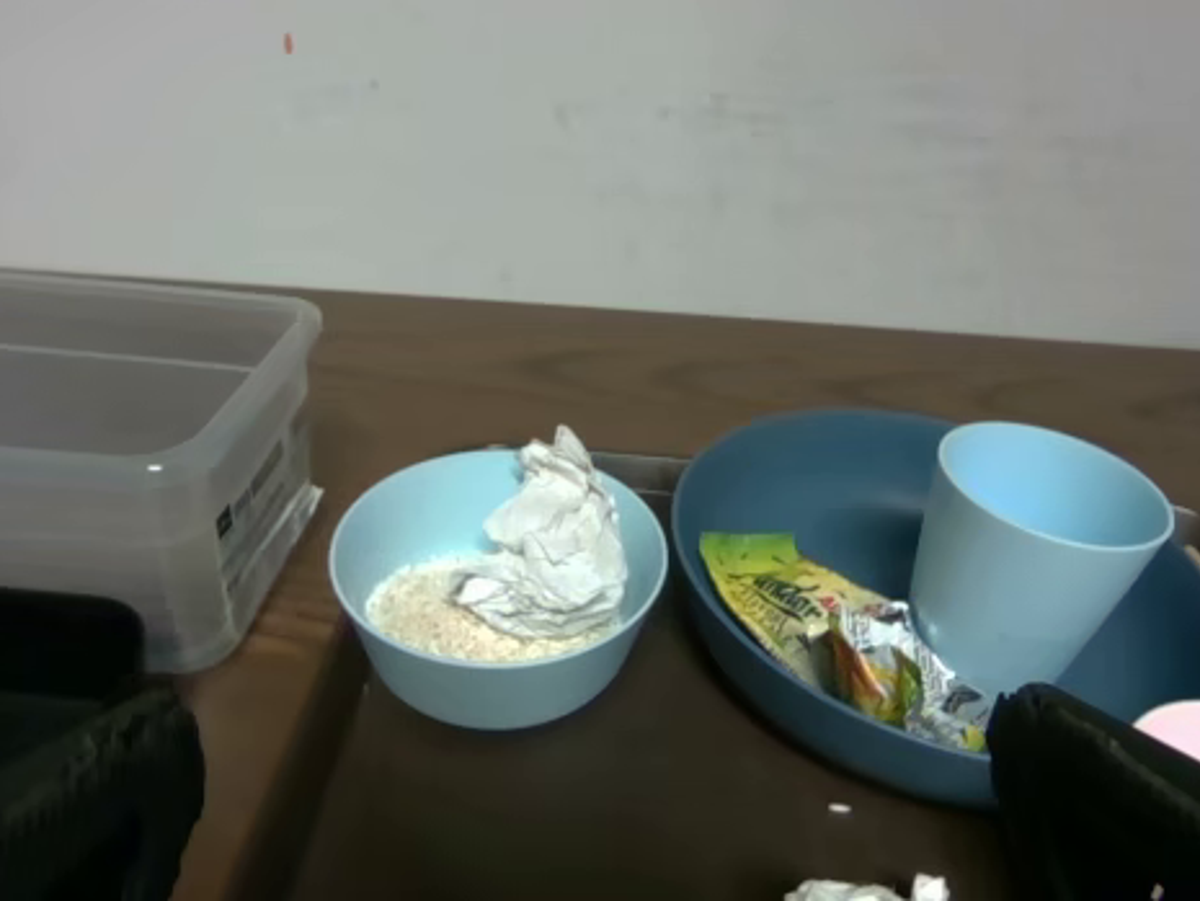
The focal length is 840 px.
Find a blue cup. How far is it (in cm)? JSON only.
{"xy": [1041, 579], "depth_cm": 26.0}
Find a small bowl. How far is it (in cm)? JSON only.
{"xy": [496, 690], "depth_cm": 26.2}
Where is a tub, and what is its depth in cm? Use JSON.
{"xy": [19, 463], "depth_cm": 24.3}
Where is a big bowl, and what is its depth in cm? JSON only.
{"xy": [832, 484], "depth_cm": 39.1}
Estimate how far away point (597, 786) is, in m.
0.271
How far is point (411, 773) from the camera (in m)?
0.270
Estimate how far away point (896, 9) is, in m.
0.516
